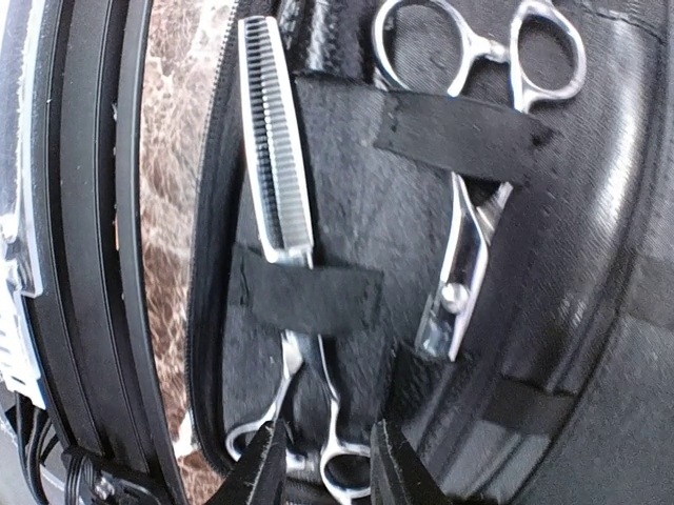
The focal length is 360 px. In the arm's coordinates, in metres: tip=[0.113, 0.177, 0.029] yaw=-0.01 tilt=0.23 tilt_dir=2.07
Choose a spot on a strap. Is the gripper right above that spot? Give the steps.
Strap: pixel (326, 300)
Where the gripper would land: (333, 411)
Gap right in the image: about 0.000 m
Gap up in the image: about 0.039 m
Image right, in the arm's axes = (cos(yaw), sin(yaw)) = (cos(-0.01), sin(-0.01)) = (1.000, -0.010)
Image up, in the arm's axes = (-sin(yaw), cos(yaw)) = (0.010, 1.000)
Move = gap right * image right + gap up * image up = 0.000 * (1.000, -0.010) + 0.039 * (0.010, 1.000) = (0.000, 0.039) m
New position = tip + move = (0.113, 0.177) + (0.000, 0.039) = (0.113, 0.216) m
Length of the move = sqrt(0.000^2 + 0.039^2) = 0.039 m
Lined up (within 0.02 m)? 0.039 >= 0.02, so no
